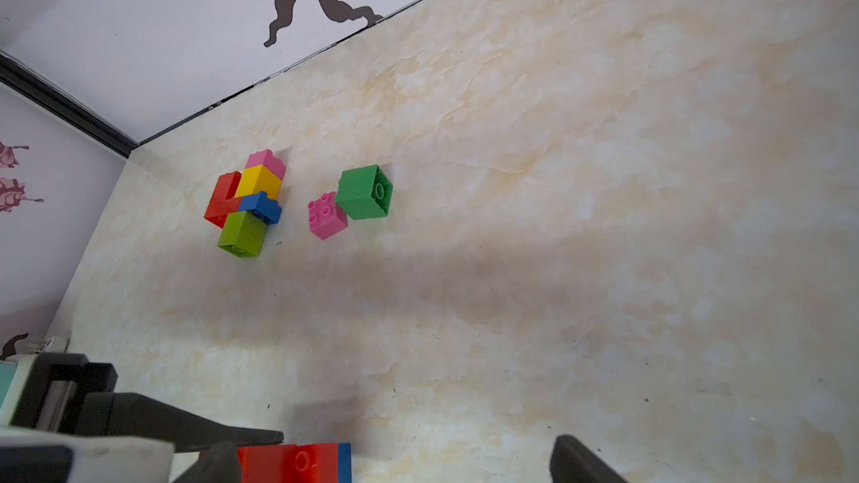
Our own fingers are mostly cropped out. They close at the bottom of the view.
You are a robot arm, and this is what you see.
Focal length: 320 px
In the wrist-mounted camera's picture, how far above or below the tool's aim does the blue brick at (343,469) appear (inches)? No need to be exact. Return JSON. Count up as positive.
Answer:
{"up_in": -5}
left or right of the jaws: the blue brick at (343,469)
Return JSON.
Answer:
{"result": "left"}
Along the gripper's forward direction, how far do the fingertips have left to the pink brick at (328,218) (inches)? No need to be exact. Return JSON.
Answer:
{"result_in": 9}
What's the along-axis gap between the gripper tips and the blue brick at (343,469) (inches)? No need to be exact. Return JSON.
Answer:
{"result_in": 3}
Which way, and how far, should the hand shift sideways to be centered on the loose green brick at (364,192) (inches)? No need to be exact. Return JSON. Positive means right.
Answer:
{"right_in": -1}
Relative to the gripper, is the pink brick at (328,218) on the left? Return JSON.
Answer:
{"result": true}
How far must I push the gripper forward so the fingertips line up with the loose green brick at (364,192) (inches)? No need to be exact. Return JSON.
Answer:
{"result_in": 9}
